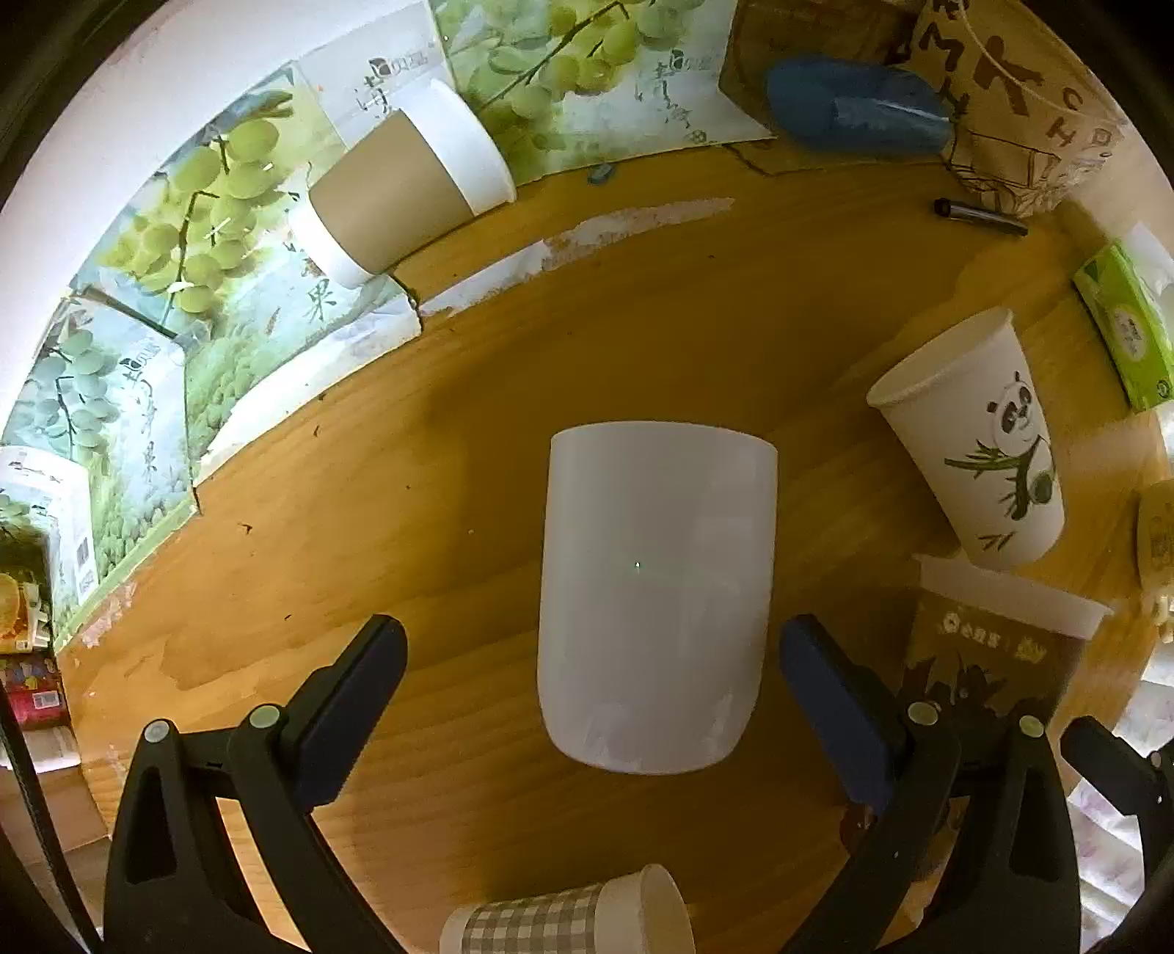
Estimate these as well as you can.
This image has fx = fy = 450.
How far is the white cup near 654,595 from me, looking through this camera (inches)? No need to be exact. 4
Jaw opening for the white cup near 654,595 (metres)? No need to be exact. 0.06
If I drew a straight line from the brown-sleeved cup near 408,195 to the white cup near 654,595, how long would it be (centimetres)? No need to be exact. 16
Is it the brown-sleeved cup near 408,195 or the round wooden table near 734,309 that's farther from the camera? round wooden table
